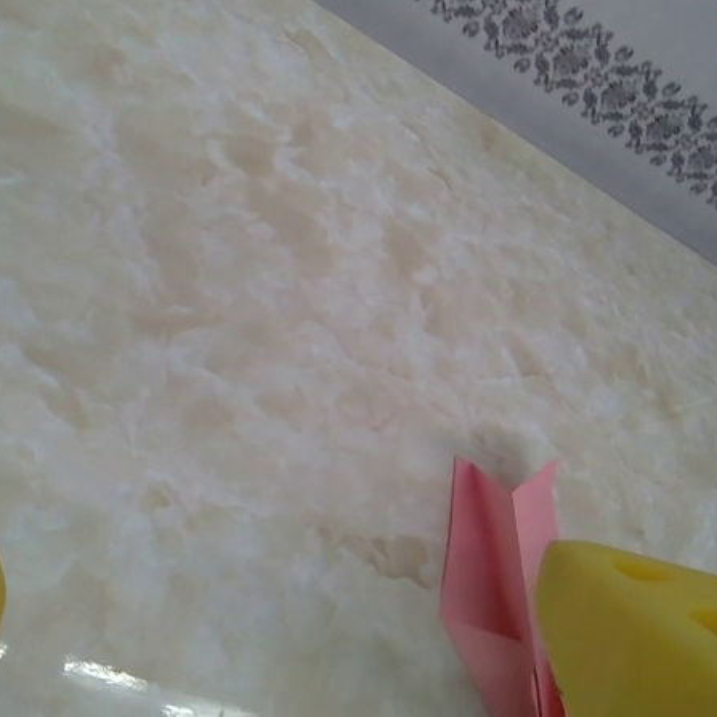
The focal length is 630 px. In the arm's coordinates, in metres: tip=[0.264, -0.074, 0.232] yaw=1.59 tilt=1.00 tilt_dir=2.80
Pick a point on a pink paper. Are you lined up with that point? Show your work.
Pink paper: at (502, 528)
Spot straight below the gripper: (15, 614)
Gap right in the image ≈ 0.281 m
Gap up in the image ≈ 0.058 m
Image right, in the arm's axes = (cos(yaw), sin(yaw)) = (cos(1.59), sin(1.59)) = (-0.019, 1.000)
Image up, in the arm's axes = (-sin(yaw), cos(yaw)) = (-1.000, -0.019)
Move = gap right * image right + gap up * image up = 0.281 * (-0.019, 1.000) + 0.058 * (-1.000, -0.019) = (-0.063, 0.280) m
Goal = tip + move = (0.264, -0.074) + (-0.063, 0.280) = (0.201, 0.206) m
Distance to move = sqrt((-0.063)^2 + 0.280^2) = 0.287 m
Lined up (within 0.02 m)? 0.287 >= 0.02, so no
